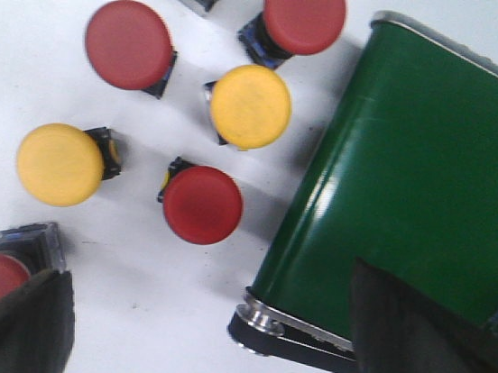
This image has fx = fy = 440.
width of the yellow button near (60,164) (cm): 3.7
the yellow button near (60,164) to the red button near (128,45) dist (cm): 6.1
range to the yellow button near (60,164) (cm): 20.0
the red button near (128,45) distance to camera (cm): 19.5
